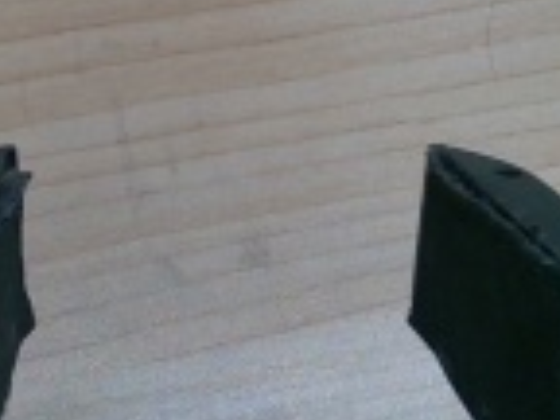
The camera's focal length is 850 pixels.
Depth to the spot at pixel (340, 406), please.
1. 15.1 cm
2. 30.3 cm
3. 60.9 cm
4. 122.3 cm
1
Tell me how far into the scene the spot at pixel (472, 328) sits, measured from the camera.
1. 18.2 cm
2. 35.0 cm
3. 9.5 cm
3
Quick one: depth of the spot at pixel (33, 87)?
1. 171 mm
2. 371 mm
1
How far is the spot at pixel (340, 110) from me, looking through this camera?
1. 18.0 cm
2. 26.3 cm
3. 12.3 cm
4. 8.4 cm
1
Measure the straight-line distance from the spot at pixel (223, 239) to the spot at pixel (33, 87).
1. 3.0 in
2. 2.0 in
2
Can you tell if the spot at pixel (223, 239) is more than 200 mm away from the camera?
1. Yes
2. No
2
